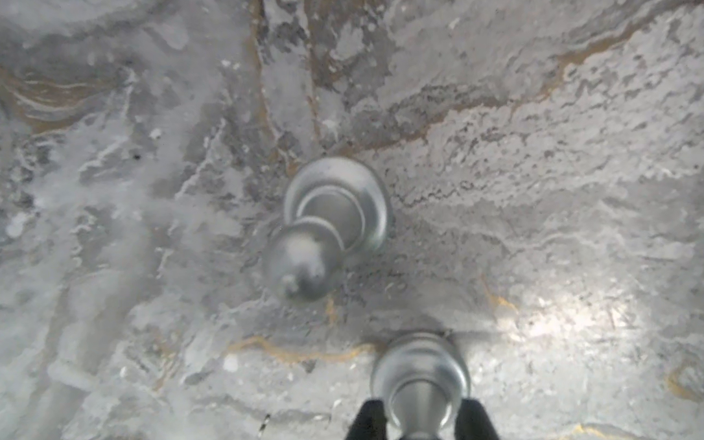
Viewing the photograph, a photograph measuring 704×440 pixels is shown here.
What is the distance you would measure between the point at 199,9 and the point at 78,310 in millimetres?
81

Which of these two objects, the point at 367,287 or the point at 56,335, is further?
the point at 56,335

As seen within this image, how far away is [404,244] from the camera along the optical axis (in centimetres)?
10.8

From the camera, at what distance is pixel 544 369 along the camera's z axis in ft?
0.36

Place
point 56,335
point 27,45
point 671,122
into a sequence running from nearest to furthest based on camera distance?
1. point 671,122
2. point 27,45
3. point 56,335

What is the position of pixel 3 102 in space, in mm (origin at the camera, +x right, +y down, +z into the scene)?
(-81, -27, 117)

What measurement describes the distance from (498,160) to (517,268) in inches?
1.04

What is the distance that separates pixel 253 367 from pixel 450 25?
3.81 inches

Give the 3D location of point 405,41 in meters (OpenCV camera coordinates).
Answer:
(0.012, -0.038, 0.094)

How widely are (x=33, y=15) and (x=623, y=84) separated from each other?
0.14 metres

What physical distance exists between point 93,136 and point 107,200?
1.5 cm

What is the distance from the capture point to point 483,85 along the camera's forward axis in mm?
94

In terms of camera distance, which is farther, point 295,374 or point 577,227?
point 295,374

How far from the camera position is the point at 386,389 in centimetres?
11.2

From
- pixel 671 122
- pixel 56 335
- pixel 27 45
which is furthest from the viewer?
pixel 56 335

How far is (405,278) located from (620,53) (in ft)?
0.23

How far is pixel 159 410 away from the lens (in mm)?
136

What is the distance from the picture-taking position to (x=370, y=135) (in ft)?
0.33

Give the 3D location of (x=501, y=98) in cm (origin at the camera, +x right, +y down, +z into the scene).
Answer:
(3.4, -2.6, 9.4)

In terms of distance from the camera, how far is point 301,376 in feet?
0.41

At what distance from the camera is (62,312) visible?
132 mm

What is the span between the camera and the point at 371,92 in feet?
0.33
